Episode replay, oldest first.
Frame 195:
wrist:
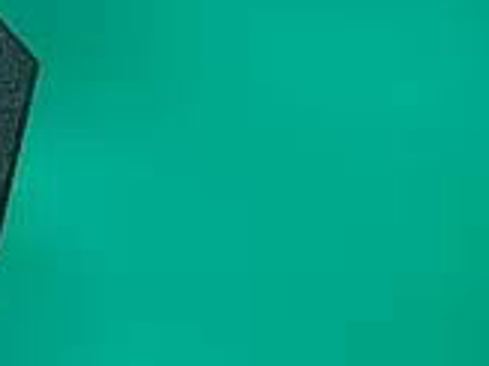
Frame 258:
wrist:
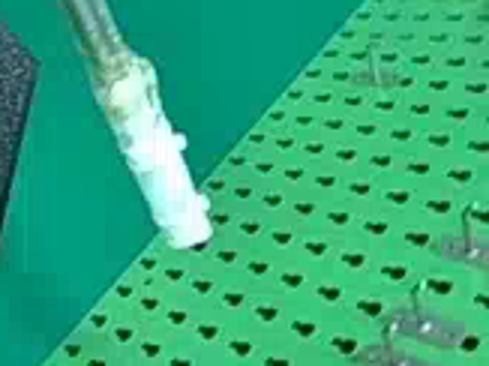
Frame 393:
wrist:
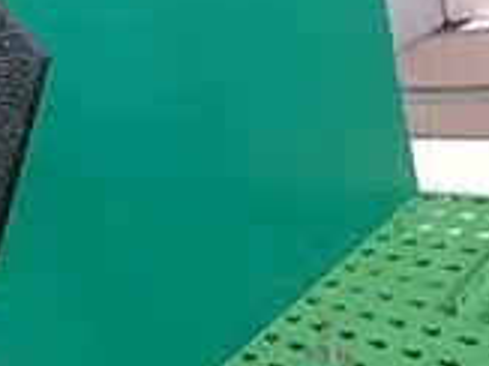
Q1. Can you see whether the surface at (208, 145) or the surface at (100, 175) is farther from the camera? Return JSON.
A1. {"estimate": "surface at (208, 145)"}

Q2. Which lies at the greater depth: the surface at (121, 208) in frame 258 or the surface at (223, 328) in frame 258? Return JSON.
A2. {"estimate": "surface at (121, 208) in frame 258"}

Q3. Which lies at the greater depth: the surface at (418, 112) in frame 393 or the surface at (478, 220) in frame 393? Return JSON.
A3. {"estimate": "surface at (418, 112) in frame 393"}

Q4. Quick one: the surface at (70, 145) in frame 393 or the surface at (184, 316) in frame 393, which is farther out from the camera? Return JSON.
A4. {"estimate": "surface at (184, 316) in frame 393"}

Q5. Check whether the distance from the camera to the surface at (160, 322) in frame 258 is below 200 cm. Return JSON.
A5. {"estimate": true}

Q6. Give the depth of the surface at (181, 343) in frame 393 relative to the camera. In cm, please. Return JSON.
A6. {"estimate_cm": 85.6}

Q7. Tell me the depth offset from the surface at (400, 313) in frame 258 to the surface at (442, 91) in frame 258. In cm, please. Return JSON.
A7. {"estimate_cm": 23.8}

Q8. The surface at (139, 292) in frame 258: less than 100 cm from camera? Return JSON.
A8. {"estimate": true}

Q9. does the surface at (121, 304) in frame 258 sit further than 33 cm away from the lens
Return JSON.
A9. {"estimate": true}

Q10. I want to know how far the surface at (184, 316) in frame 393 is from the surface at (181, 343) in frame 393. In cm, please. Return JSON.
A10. {"estimate_cm": 3.7}

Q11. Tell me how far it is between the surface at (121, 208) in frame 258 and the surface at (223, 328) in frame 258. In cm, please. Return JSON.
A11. {"estimate_cm": 21.7}

